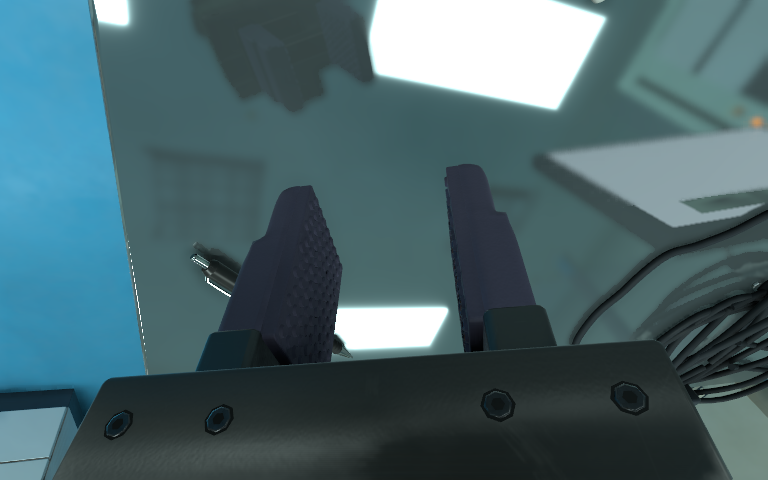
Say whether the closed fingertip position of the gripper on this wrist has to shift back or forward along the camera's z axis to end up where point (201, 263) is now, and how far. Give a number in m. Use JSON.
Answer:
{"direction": "forward", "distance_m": 0.076}

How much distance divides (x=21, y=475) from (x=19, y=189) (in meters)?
0.85

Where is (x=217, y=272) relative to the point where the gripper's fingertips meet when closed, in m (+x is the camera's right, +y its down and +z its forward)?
(-0.087, 0.022, 0.080)

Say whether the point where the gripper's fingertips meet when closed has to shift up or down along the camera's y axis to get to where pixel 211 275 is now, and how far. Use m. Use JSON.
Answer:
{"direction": "down", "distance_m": 0.024}

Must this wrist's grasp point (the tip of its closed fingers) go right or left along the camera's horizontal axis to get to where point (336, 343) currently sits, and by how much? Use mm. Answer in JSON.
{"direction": "left", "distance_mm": 34}

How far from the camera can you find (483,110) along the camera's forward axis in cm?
19.6

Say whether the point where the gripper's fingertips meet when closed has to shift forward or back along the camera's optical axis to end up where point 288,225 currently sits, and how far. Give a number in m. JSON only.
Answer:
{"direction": "back", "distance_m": 0.023}

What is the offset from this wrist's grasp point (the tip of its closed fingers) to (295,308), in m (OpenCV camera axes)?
(-0.022, 0.021, -0.036)

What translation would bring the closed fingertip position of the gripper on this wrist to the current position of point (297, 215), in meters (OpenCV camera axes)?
(-0.025, -0.001, -0.020)

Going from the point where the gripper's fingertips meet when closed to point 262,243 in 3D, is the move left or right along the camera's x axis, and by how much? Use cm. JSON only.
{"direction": "left", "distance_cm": 3.2}

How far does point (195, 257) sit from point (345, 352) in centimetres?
12.9

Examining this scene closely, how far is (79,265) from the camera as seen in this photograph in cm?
113.6

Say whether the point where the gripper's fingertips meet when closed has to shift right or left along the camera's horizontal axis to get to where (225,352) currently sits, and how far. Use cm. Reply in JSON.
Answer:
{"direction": "left", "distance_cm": 3.2}

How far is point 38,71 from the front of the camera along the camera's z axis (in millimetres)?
818

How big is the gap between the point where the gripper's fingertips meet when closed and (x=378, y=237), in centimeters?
10.3

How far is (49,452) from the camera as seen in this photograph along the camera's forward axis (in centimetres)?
124.4

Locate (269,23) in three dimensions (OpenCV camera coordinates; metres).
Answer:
(-0.042, -0.079, 0.151)

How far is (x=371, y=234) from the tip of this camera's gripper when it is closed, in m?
0.10

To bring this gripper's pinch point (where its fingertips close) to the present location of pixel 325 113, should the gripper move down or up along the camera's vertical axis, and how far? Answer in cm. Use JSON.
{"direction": "up", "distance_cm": 4.9}
